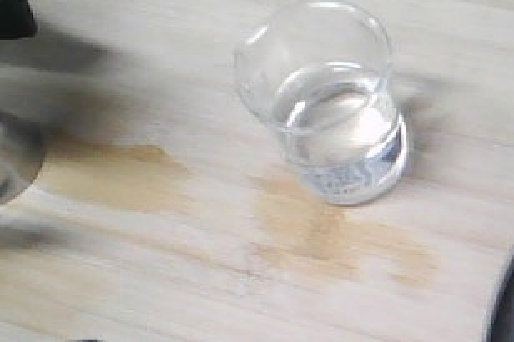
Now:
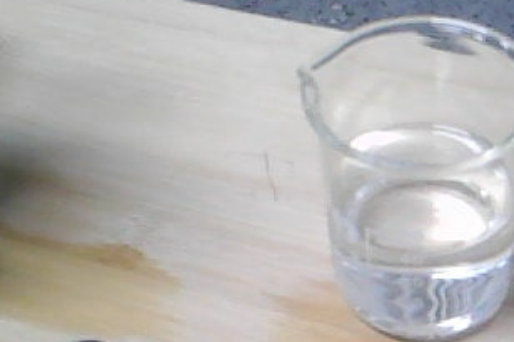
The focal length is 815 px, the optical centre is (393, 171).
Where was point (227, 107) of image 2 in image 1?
[211, 23]
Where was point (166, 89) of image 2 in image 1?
[165, 10]
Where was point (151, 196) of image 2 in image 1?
[164, 105]
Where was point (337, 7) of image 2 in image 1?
out of view
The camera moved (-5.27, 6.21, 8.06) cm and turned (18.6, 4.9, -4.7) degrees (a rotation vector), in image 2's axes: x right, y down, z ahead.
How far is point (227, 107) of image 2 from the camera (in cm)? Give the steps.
Match in image 1: (211, 23)
Lens distortion: small
Corrected for the turn = (211, 23) rotated by (-18.6, -4.9, 4.7) degrees = (140, 272)
Shift in y = 272 - 107 = 165 px
Pixels from centre = 272 - 171 = 101 px
Depth = (focal length · move down - pixels from centre · move ahead) / shift = (815 · 6.21 - 101 · 8.06) / 165 = (5061.15 - 814.06) / 165 = 4247.09 / 165 = 25.7 cm
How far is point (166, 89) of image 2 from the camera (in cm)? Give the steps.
Match in image 1: (165, 10)
Lens distortion: small
Corrected for the turn = (165, 10) rotated by (-18.6, -4.9, 4.7) degrees = (95, 255)
Shift in y = 255 - 89 = 166 px
Pixels from centre = 255 - 171 = 84 px
Depth = (focal length · move down - pixels from centre · move ahead) / shift = (815 · 6.21 - 84 · 8.06) / 166 = (5061.15 - 677.04) / 166 = 4384.11 / 166 = 26.4 cm
